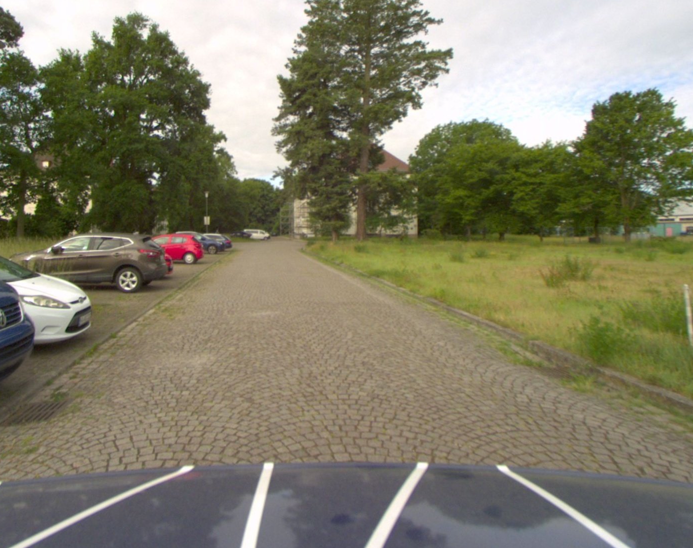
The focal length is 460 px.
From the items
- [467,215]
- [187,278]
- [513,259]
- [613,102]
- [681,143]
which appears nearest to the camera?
[187,278]

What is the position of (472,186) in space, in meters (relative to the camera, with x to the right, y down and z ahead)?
(13.28, -9.75, 52.49)

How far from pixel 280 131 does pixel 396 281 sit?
32.4 meters

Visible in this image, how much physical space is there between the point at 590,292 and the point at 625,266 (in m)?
9.47

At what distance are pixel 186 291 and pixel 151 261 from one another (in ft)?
5.94

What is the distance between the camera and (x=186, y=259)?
70.0 feet

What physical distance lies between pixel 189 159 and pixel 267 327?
47.1 metres

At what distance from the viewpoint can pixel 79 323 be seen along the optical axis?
6089 mm

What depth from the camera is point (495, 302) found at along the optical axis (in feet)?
35.9

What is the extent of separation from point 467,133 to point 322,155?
3596cm

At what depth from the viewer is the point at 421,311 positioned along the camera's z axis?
413 inches

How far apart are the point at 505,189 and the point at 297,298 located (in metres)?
40.9

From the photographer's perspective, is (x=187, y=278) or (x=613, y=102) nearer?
(x=187, y=278)

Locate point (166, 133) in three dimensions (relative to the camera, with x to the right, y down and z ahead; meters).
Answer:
(-23.69, -18.34, 55.44)

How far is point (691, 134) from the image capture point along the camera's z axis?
3386cm

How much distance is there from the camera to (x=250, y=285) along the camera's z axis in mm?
13610

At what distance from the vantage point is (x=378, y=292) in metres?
13.2

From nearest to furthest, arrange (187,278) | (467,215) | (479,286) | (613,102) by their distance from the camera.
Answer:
(479,286), (187,278), (613,102), (467,215)

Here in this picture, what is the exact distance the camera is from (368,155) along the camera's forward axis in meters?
44.0

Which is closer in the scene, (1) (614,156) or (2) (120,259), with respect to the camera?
(2) (120,259)

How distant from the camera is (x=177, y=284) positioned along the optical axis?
14.3 m

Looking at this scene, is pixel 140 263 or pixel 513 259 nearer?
pixel 140 263

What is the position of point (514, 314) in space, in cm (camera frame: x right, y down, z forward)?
(312, 73, 957)
